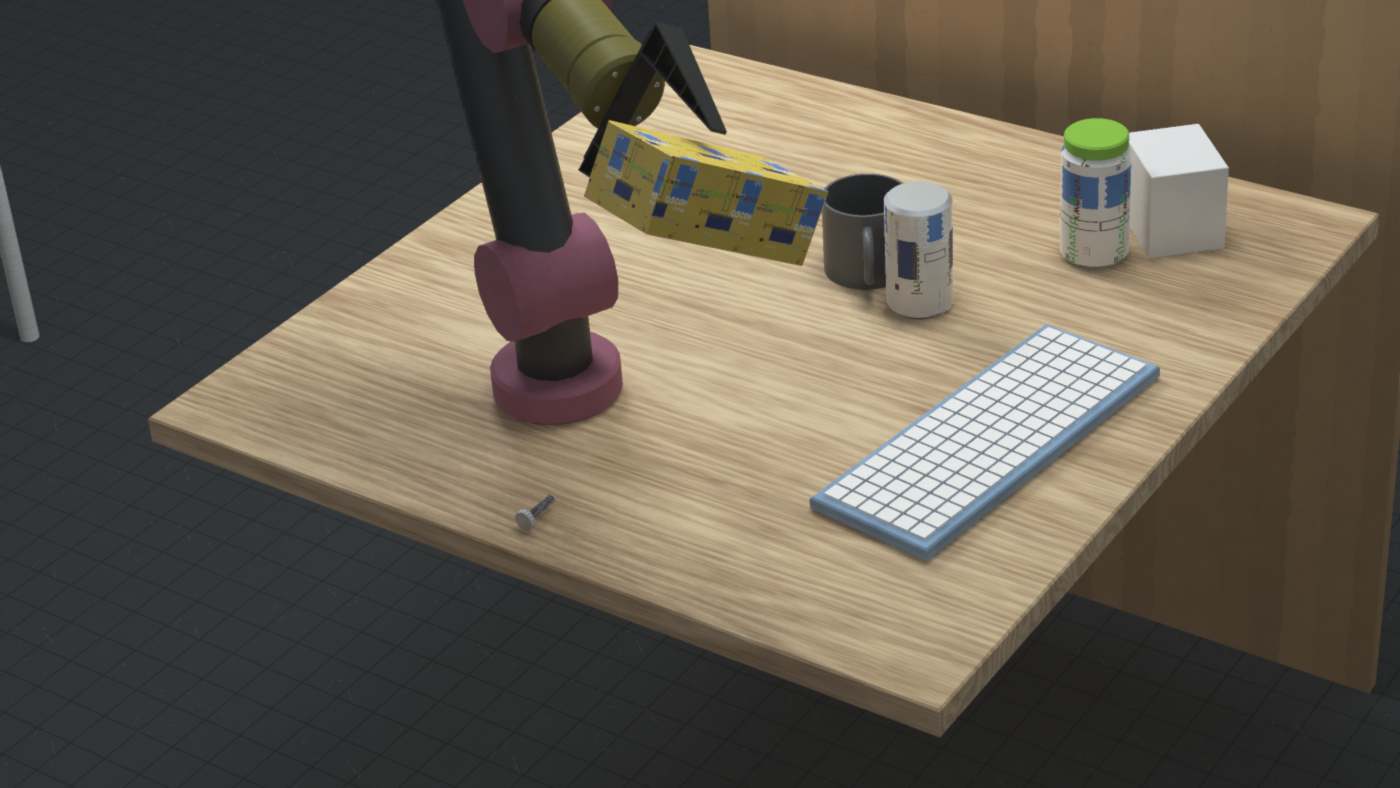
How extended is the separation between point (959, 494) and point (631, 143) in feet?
1.604

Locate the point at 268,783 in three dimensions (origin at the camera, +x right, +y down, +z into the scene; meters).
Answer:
(-0.506, 0.457, 3.196)

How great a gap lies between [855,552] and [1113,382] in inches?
13.12

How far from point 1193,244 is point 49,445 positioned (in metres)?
1.795

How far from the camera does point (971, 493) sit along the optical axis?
2390 millimetres

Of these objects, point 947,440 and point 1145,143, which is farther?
point 1145,143

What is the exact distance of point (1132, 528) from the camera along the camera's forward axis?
329.3 cm

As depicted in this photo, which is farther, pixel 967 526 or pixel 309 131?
pixel 309 131

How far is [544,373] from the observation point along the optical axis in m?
2.547

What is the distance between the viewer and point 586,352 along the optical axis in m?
2.556

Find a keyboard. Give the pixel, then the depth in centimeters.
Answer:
(984, 441), 245.6 centimeters

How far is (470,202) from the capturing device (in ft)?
9.574

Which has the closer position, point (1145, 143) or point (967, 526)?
point (967, 526)

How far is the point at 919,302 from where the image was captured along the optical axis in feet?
8.699

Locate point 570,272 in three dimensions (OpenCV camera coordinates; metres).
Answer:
(-0.118, -0.111, 2.489)

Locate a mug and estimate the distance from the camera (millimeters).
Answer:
[856,230], 2683 millimeters

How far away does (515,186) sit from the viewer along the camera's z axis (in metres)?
2.468

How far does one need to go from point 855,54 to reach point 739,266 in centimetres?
50.2

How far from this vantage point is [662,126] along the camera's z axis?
303.7cm
